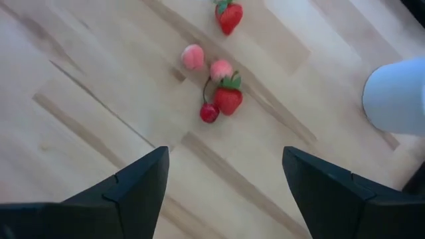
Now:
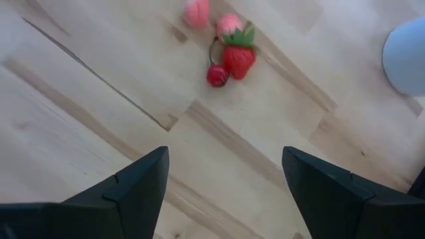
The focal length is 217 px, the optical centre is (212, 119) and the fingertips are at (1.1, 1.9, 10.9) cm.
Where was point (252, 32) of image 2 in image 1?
[238, 78]
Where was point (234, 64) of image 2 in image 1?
[223, 103]
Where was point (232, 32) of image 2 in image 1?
[222, 77]
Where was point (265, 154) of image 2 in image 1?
[249, 181]
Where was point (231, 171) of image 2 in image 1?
[219, 194]
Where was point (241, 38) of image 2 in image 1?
[230, 83]
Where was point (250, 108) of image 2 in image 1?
[237, 140]
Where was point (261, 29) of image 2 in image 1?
[251, 71]
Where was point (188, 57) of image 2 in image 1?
[185, 94]
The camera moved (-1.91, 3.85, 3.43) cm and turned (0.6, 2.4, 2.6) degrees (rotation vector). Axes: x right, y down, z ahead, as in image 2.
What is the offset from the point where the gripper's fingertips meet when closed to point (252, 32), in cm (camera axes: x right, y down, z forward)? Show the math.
In image 1: (238, 78)
Lens distortion: small
With the camera's turn undone = (238, 78) rotated by (-0.6, -2.4, -2.6) degrees = (227, 80)
Parallax in y = 80 - 32 = 48 px
Pixels from centre = 80 - 119 = -39 px
Depth = (focal length × move down - pixels from centre × move ahead) / parallax = (217 × 3.85 - (-39) × 3.43) / 48 = (835.45 - (-133.77)) / 48 = 969.22 / 48 = 20.2 cm
Right of the camera = (x - centre x) × depth / focal length = (252 - 212) × 20.2 / 217 = 3.7 cm
Down from the camera = (y - centre y) × depth / focal length = (32 - 119) × 20.2 / 217 = -8.1 cm
Offset = (right, down, depth) - fingertips = (3.7, -8.1, 20.2) - (1.1, 1.9, 10.9) = (2.6, -10.0, 9.3) cm
Between the fingers? no
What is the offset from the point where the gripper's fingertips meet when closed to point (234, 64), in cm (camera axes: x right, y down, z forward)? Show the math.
In image 1: (223, 103)
Lens distortion: small
With the camera's turn undone = (223, 103) rotated by (-0.6, -2.4, -2.6) degrees = (213, 105)
Parallax in y = 105 - 64 = 41 px
Pixels from centre = 105 - 119 = -14 px
Depth = (focal length × move down - pixels from centre × move ahead) / parallax = (217 × 3.85 - (-14) × 3.43) / 41 = (835.45 - (-48.02)) / 41 = 883.47 / 41 = 21.5 cm
Right of the camera = (x - centre x) × depth / focal length = (234 - 212) × 21.5 / 217 = 2.2 cm
Down from the camera = (y - centre y) × depth / focal length = (64 - 119) × 21.5 / 217 = -5.4 cm
Offset = (right, down, depth) - fingertips = (2.2, -5.4, 21.5) - (1.1, 1.9, 10.9) = (1.1, -7.3, 10.6) cm
Between the fingers? no
